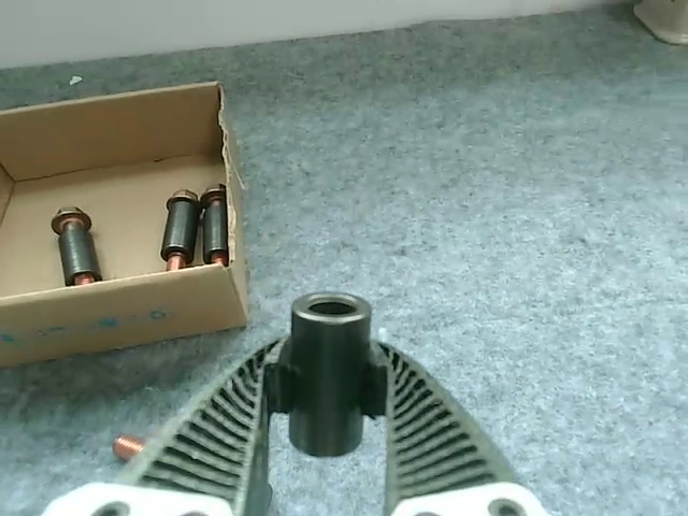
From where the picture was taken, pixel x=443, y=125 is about 35 cm away.
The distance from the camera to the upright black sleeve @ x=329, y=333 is 10 cm.
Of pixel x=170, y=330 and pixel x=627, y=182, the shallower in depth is pixel x=170, y=330.
